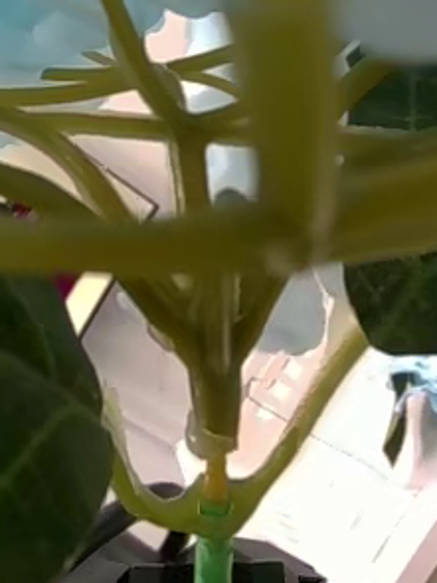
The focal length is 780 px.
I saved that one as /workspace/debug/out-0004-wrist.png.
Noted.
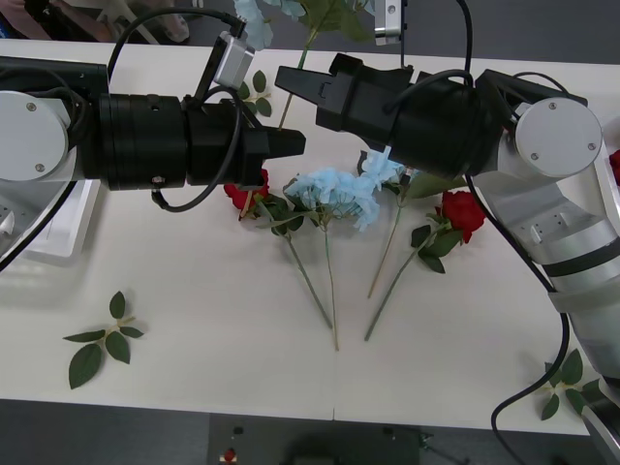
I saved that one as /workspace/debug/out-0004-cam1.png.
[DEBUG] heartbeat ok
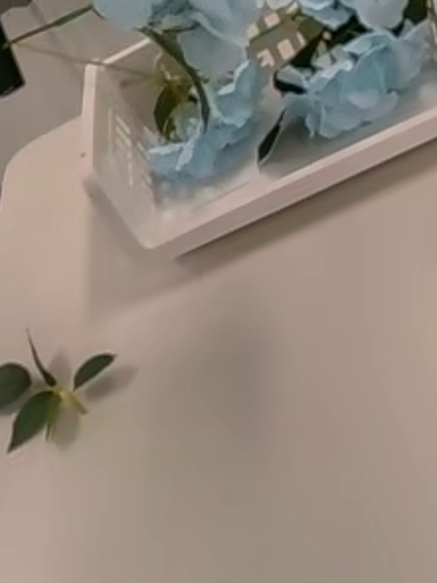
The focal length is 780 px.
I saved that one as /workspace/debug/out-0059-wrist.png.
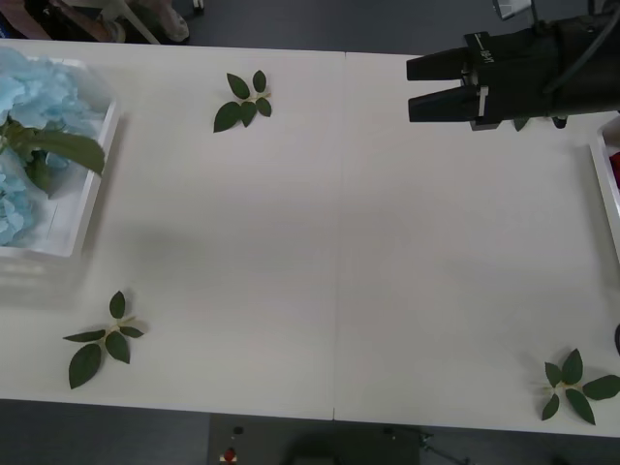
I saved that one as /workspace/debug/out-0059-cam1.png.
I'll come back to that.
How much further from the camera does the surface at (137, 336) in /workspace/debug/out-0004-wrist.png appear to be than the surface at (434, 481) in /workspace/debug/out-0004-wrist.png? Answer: Around 5.4 feet, I think.
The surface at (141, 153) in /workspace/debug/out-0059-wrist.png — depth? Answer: About 2.7 feet.
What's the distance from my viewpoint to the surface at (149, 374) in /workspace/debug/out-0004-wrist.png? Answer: It's roughly 7.5 feet from the lens.
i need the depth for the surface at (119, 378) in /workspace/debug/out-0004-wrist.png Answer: Maybe 7.5 feet.
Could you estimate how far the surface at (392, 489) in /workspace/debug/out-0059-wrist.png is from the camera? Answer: Somewhere near 1.6 feet.
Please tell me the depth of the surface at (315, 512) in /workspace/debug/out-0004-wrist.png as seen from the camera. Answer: Roughly 2.4 feet from the viewpoint.
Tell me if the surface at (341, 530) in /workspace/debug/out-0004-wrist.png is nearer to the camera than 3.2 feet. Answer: Yes
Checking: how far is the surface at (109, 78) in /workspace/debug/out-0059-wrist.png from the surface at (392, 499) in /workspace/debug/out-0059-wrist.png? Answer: Best guess: 1.8 feet.
